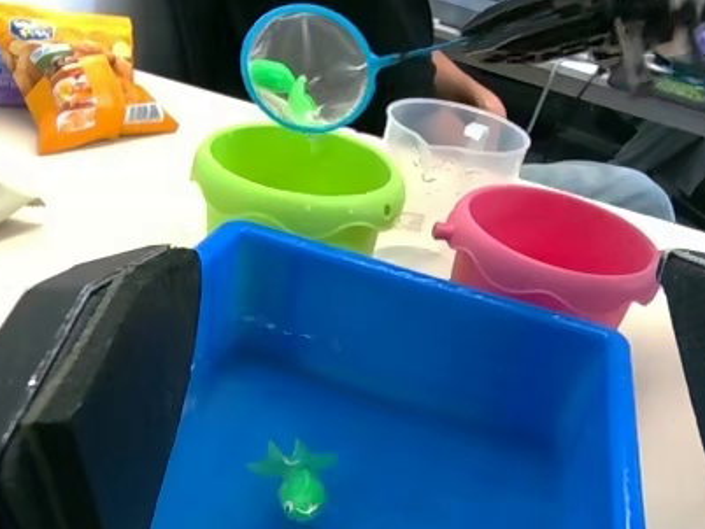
How far off is the point at x=451, y=239 from whoever took this picture, in mm? Just the number.

359

does the camera sit more than 700 mm from the point at x=483, y=302

No.

Please compare the point at x=663, y=48 and the point at x=683, y=281 and say which is nearer to the camera.

point at x=683, y=281

Guess how far the point at x=700, y=337 is from the lens. Use mm. Just the number.

85

